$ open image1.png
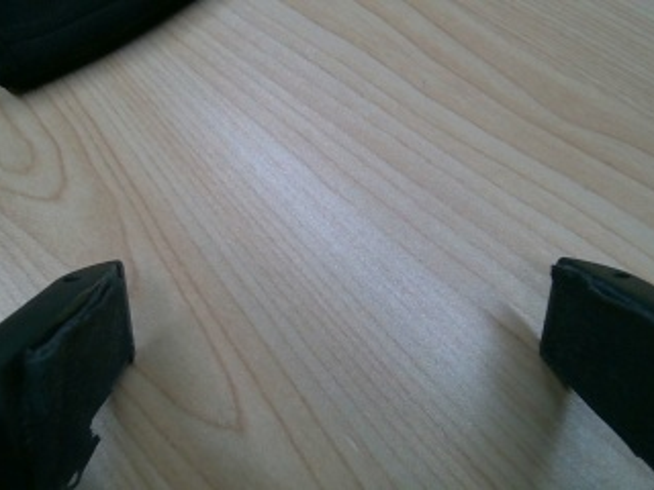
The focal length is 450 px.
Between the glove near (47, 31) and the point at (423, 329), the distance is 5.4 inches.
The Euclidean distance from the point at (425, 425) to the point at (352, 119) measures 3.3 inches.
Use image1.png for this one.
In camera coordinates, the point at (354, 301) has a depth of 4.1 inches.
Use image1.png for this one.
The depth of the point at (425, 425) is 3.7 inches.
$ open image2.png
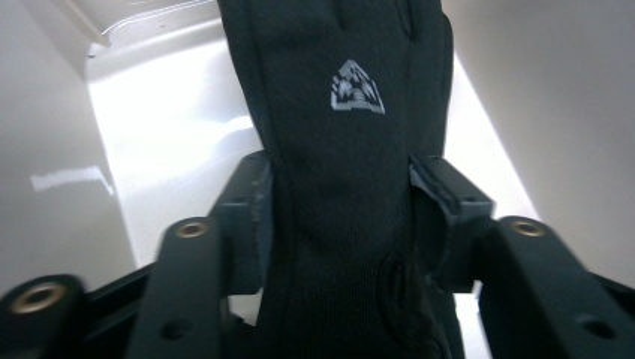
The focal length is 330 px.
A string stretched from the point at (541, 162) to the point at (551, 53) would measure 2.6 inches.
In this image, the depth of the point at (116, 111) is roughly 5.7 inches.
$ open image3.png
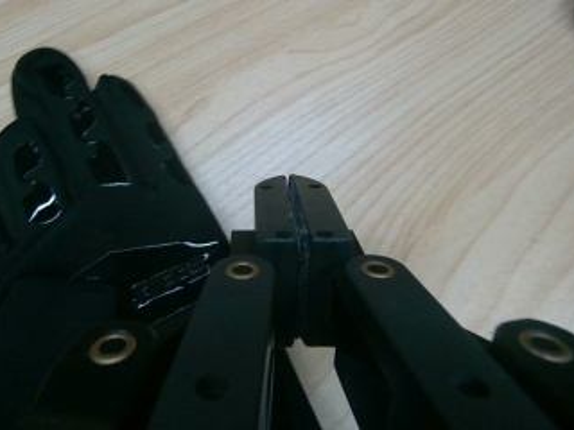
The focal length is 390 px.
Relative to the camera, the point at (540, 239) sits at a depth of 5.8 inches.
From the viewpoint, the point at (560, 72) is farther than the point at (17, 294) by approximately 3.2 inches.
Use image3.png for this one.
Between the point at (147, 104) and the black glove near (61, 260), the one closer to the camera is the black glove near (61, 260).
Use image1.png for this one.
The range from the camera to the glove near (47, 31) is 5.0 inches.
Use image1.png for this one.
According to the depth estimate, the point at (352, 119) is 5.1 inches from the camera.
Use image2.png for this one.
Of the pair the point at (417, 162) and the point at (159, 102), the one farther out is the point at (159, 102).
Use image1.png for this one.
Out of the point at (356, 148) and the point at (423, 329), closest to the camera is the point at (423, 329).
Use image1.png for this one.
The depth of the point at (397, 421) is 3.7 inches.
